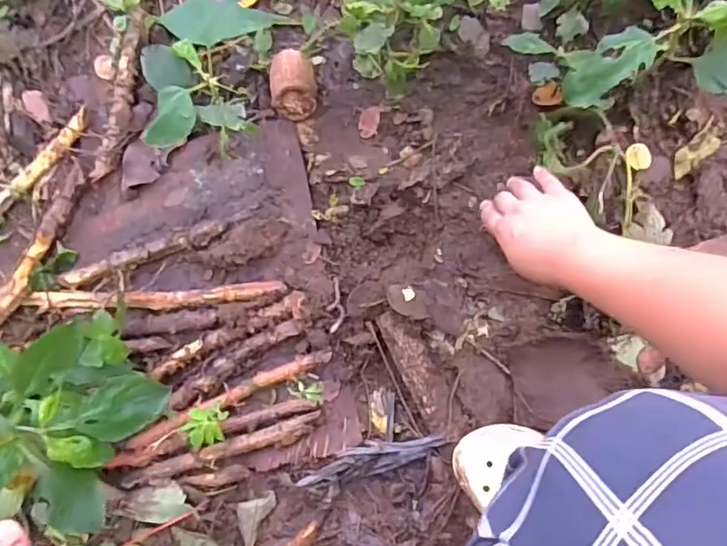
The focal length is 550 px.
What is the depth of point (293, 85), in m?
0.66
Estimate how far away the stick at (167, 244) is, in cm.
66.7
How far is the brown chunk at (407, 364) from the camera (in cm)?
62.5
